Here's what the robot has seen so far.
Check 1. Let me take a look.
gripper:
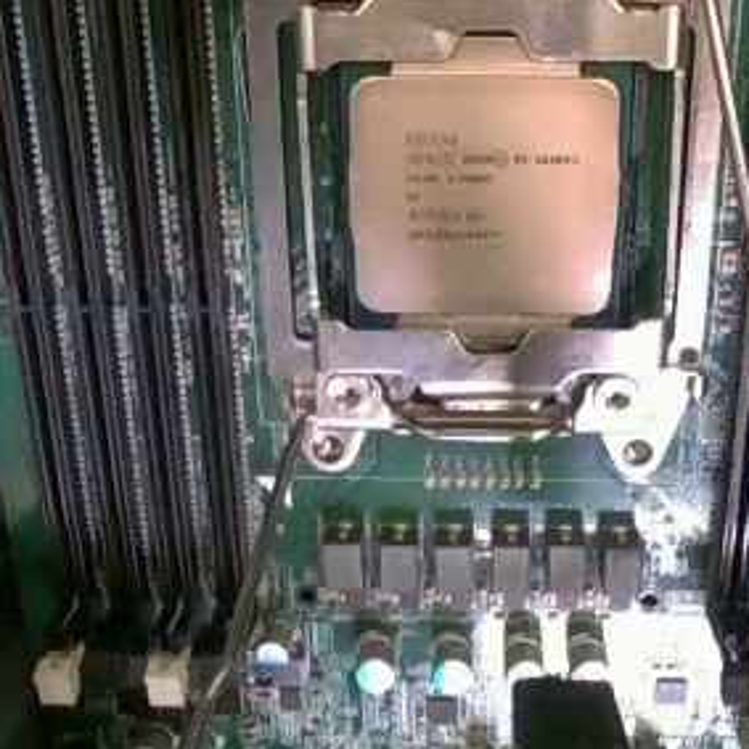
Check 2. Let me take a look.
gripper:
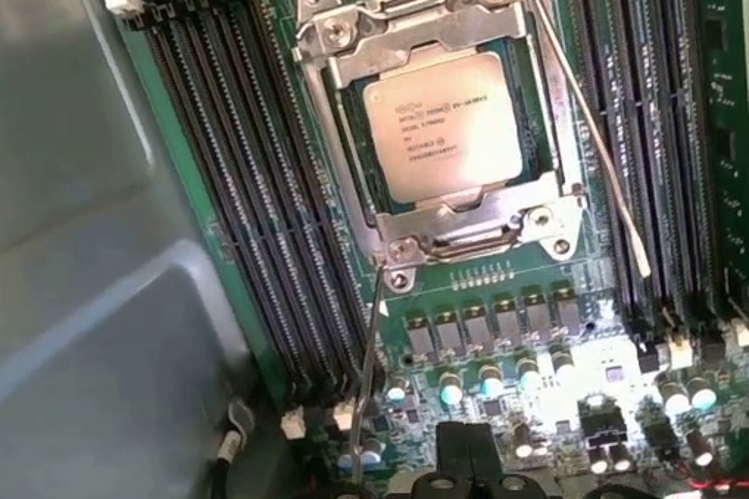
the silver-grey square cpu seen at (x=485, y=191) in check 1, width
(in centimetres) 4.3 cm
